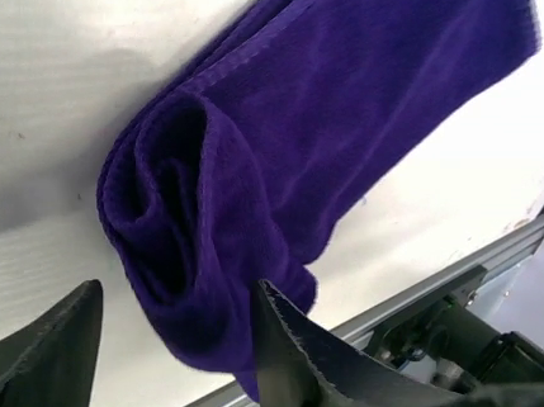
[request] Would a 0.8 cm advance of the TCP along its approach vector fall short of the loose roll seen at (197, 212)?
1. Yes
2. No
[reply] 1
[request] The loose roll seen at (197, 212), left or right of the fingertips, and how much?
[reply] 0.6 cm to the right.
